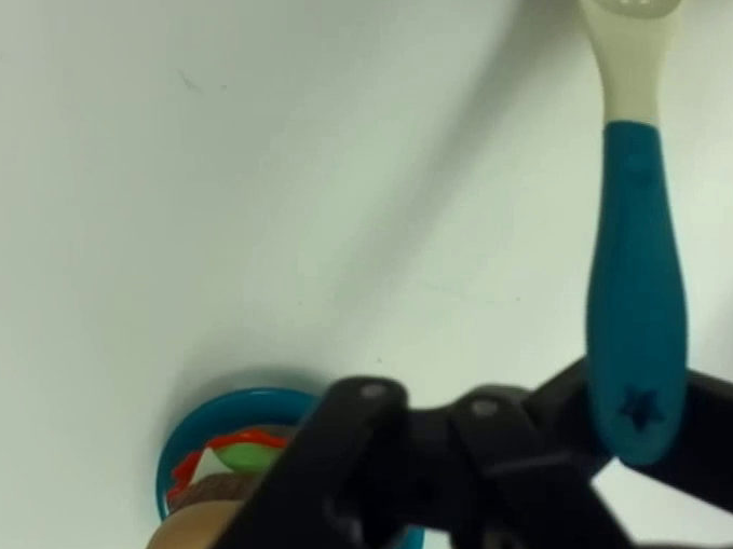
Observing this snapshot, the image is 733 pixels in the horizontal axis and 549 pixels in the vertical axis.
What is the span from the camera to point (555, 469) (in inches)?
4.08

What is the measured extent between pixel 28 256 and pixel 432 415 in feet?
0.705

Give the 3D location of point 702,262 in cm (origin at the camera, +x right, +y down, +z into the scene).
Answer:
(10.6, -0.4, 23.9)

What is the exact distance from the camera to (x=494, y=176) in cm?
24.6

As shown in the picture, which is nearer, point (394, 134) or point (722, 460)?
point (722, 460)

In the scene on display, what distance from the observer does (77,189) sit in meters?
0.281

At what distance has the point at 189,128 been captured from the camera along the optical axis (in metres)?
0.264

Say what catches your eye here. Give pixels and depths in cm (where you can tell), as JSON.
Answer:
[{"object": "toy burger", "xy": [184, 548]}, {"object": "teal plate", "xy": [234, 410], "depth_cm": 28.0}, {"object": "utensil", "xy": [636, 234]}]

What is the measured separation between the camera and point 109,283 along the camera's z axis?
0.290 metres

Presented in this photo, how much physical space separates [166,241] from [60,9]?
7.9 cm

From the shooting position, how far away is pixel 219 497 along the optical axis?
0.248 m

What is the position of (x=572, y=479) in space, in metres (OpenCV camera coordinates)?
(0.027, 0.027, 0.101)

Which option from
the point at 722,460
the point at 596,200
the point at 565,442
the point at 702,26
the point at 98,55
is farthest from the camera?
the point at 98,55

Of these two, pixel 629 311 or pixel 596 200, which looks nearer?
pixel 629 311

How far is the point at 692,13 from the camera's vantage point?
0.710ft

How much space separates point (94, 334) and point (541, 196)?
16.7 cm

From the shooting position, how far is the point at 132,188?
0.906ft

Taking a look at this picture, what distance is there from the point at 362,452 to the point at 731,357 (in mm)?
181
